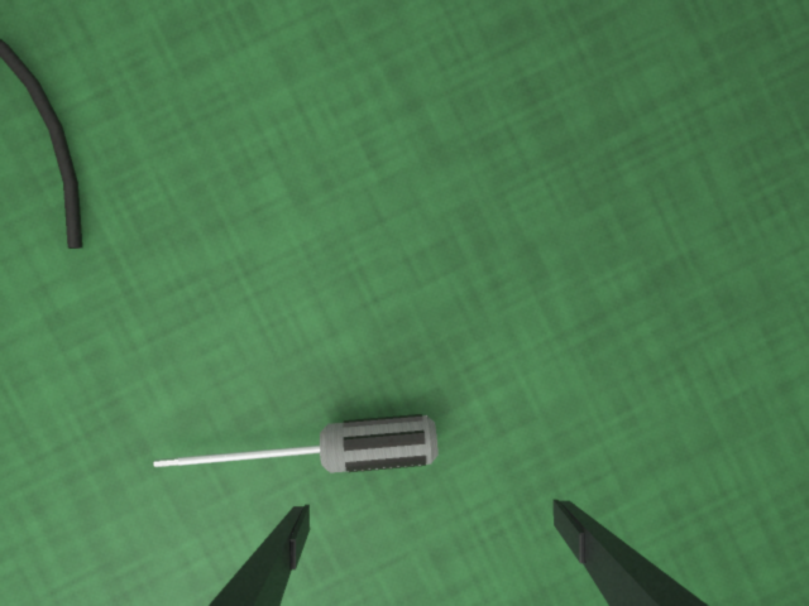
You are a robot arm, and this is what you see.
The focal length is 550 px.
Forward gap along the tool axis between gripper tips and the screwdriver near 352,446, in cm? Estimated 6.1 centimetres.
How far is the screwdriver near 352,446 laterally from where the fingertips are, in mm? Estimate: 28 millimetres left.
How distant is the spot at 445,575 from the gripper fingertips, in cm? Distance is 10.4 centimetres.
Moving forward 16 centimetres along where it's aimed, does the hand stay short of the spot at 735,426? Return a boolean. False
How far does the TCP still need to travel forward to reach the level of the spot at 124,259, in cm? 8.0 centimetres in the pointing direction.
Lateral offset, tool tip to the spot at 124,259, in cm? About 12.6 centimetres left.
